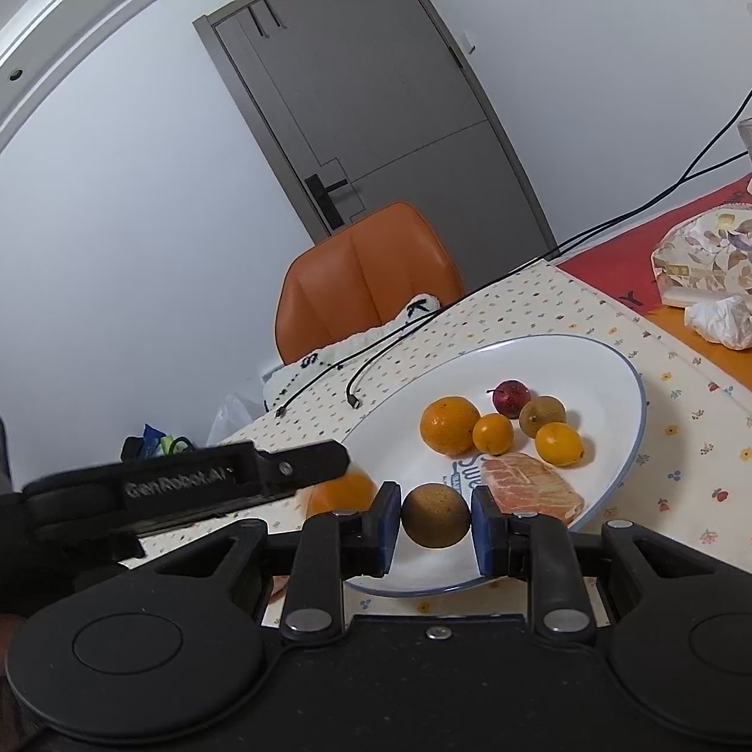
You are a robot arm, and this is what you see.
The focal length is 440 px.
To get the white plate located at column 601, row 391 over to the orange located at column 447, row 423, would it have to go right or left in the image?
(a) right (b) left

(b)

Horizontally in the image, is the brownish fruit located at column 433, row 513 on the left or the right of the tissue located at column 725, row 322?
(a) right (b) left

(b)

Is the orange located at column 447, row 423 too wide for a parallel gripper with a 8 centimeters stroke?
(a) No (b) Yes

(a)

